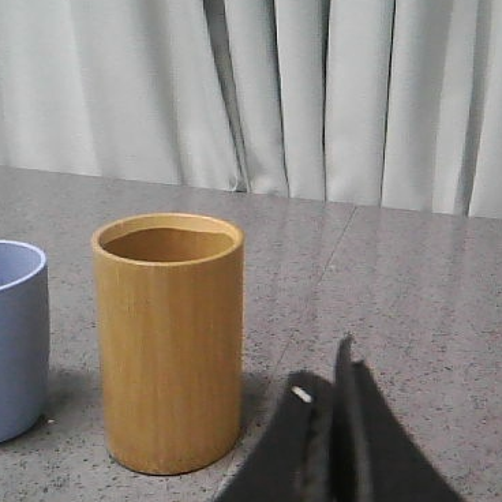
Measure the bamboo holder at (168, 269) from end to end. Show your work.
True size ≈ 15.0 cm
Opposite edges: (167, 213), (167, 474)
Apparent size = 474 − 213 = 261 px
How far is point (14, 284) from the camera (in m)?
0.366
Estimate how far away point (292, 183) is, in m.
0.859
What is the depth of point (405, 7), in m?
0.747
